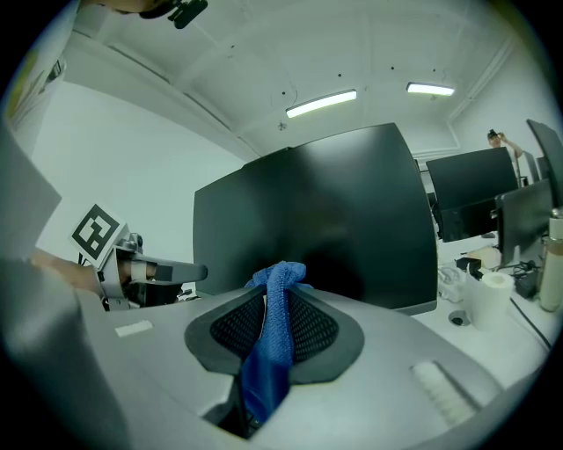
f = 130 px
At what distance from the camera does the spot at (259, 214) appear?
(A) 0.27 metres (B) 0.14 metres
(A) 0.27 metres
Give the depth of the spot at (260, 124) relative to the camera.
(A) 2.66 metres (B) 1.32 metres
(A) 2.66 metres
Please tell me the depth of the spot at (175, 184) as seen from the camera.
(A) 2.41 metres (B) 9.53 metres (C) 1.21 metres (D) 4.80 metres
(C) 1.21 metres
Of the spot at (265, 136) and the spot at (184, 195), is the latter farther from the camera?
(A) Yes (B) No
(B) No
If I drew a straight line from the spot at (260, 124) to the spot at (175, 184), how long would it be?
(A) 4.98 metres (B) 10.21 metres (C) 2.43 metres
(C) 2.43 metres
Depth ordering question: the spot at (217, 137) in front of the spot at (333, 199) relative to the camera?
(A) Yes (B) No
(B) No
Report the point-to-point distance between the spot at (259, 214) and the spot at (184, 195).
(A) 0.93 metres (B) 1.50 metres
(B) 1.50 metres
